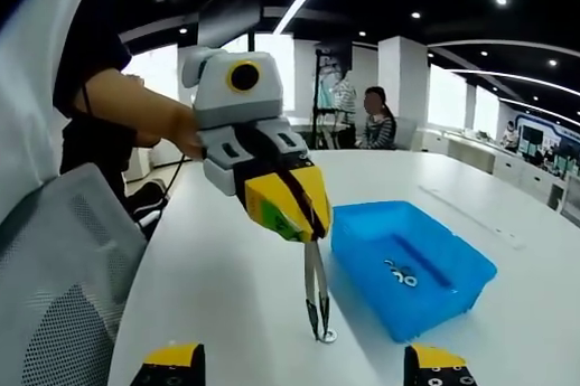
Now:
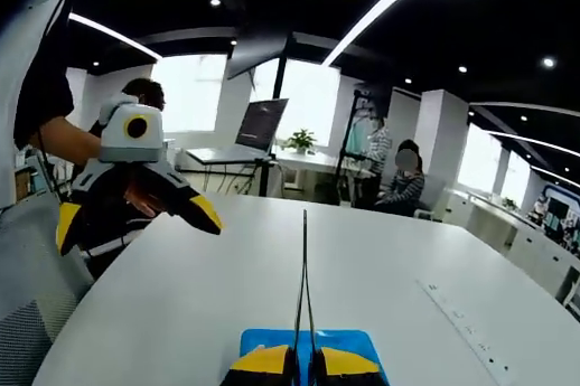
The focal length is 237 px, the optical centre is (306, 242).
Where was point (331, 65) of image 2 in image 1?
[283, 32]
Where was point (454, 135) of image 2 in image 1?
[417, 78]
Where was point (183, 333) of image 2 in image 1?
[262, 242]
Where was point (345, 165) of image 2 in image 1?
[320, 121]
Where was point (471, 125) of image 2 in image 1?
[433, 66]
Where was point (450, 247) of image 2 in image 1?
[440, 167]
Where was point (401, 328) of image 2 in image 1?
hidden
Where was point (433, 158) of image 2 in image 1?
[401, 101]
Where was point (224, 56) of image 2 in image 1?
[174, 46]
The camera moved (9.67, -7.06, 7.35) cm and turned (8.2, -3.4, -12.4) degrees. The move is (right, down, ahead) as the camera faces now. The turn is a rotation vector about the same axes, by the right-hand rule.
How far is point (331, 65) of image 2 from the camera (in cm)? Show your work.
Match in image 1: (283, 32)
Lens distortion: too large to triangulate
Estimated depth ≈ 354.9 cm
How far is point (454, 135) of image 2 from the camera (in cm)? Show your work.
Match in image 1: (417, 78)
Lens distortion: too large to triangulate
Estimated depth ≈ 335.9 cm
